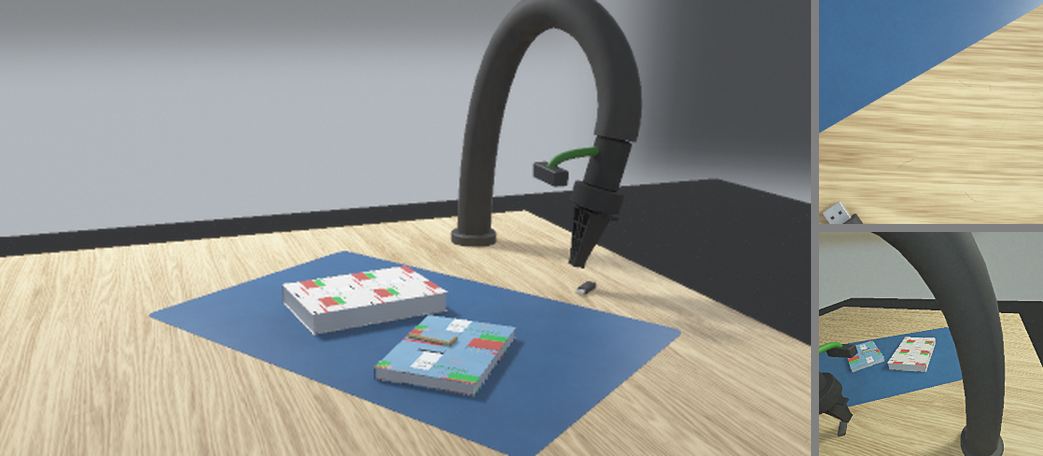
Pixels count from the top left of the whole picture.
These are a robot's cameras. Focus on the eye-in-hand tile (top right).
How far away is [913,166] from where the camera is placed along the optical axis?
17.8 centimetres

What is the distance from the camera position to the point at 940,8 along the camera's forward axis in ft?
0.614

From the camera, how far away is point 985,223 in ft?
0.603

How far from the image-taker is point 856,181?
0.171 m
